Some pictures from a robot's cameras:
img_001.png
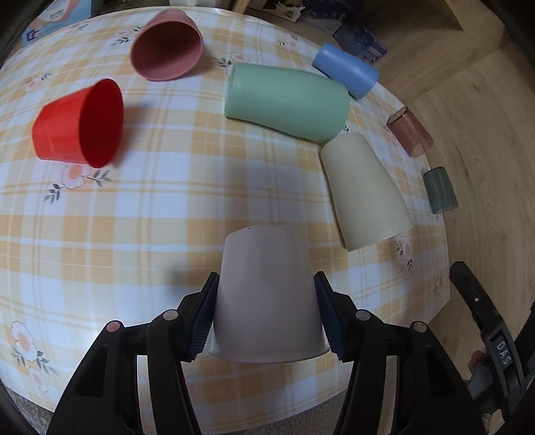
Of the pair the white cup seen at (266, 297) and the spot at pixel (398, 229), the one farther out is the spot at pixel (398, 229).
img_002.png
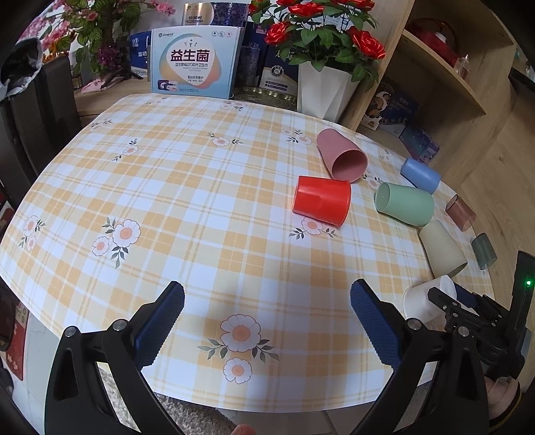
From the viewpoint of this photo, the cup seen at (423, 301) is 0.200 m away.
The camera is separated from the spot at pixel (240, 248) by 0.233 m.
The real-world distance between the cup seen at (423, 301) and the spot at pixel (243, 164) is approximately 0.338 m.
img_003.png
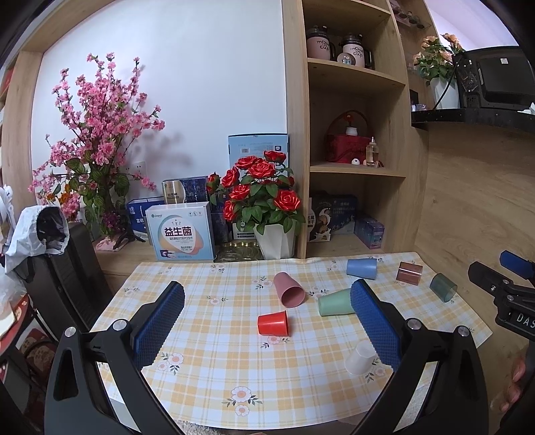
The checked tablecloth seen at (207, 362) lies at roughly 0.371 m from the camera.
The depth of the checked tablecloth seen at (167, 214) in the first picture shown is 0.139 m.
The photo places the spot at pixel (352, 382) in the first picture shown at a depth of 0.043 m.
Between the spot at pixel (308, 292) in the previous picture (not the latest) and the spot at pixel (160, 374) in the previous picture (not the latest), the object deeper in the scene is the spot at pixel (308, 292) in the previous picture (not the latest).
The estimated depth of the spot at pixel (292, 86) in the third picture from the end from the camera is 0.144 m.
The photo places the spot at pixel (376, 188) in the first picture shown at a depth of 0.157 m.
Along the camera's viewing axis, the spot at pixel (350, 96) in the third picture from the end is 0.298 m out.
